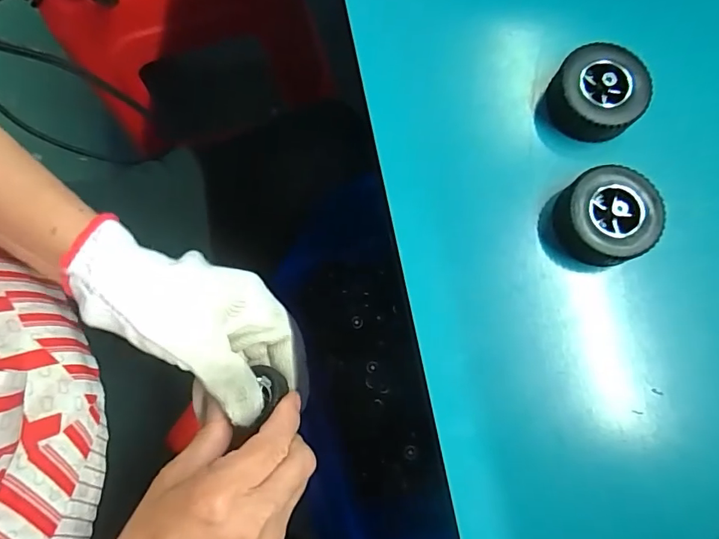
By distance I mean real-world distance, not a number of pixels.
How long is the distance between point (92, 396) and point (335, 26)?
0.481 m

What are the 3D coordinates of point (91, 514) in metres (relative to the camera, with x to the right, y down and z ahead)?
(-0.154, 0.141, 0.278)

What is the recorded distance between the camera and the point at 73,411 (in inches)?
10.62

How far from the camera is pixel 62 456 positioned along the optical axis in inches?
10.25

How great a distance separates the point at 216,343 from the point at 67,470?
105 mm

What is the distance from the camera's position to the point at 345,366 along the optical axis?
2.918ft

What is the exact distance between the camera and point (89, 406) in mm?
282

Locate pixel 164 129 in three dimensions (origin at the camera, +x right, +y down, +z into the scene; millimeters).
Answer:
(-254, -182, 629)

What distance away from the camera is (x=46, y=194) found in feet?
0.878

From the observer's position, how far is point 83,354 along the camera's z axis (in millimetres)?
292

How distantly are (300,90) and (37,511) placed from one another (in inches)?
20.13

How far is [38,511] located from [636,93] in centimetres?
34.2

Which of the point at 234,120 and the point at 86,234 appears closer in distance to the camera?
the point at 86,234

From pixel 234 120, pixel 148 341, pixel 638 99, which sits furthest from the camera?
pixel 234 120

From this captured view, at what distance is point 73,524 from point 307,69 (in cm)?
52.2

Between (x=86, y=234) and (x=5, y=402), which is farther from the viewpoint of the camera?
(x=86, y=234)

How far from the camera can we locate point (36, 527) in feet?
0.804

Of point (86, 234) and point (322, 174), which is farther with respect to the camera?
point (322, 174)

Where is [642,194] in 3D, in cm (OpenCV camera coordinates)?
(11.1, -3.0, 19.0)

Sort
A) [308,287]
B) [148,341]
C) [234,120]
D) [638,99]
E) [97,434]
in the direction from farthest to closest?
1. [308,287]
2. [234,120]
3. [97,434]
4. [148,341]
5. [638,99]

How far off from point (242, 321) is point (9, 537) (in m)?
0.151

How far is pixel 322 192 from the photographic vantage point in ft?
2.259

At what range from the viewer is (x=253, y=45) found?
1.976 feet
